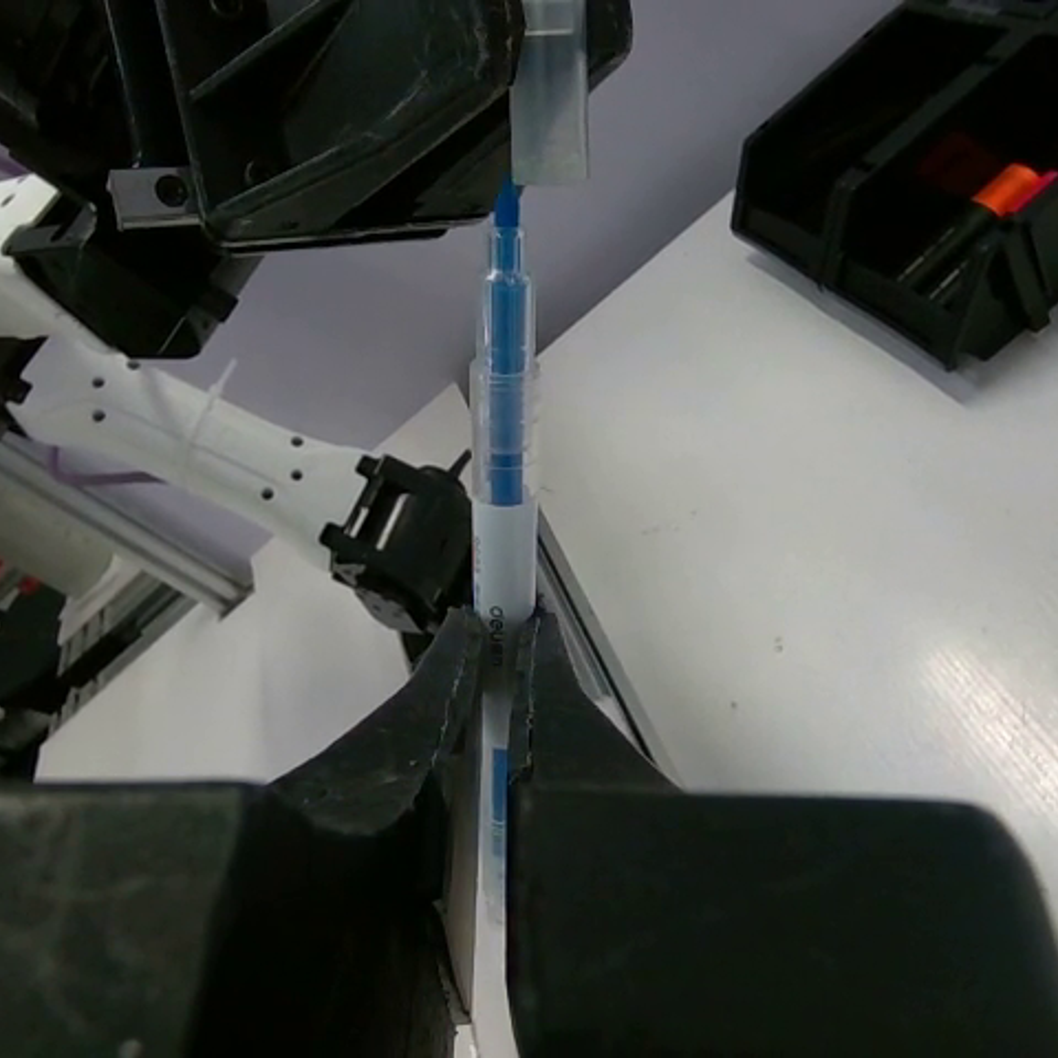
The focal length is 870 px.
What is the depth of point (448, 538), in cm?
50.2
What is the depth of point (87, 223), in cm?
27.6
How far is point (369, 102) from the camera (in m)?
0.126
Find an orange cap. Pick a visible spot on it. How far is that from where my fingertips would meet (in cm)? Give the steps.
Where the fingertips would meet: at (505, 634), depth ≈ 14.9 cm
Orange cap: at (1008, 188), depth ≈ 51.3 cm
Ahead = object depth - fingertip depth = 51.3 - 14.9 = 36.4 cm
Right of the fingertips ≈ 28.7 cm
Down from the fingertips ≈ -21.9 cm
Distance = sqrt(ahead^2 + right^2 + down^2) = sqrt(36.4^2 + 28.7^2 + (-21.9)^2) = 51.3 cm
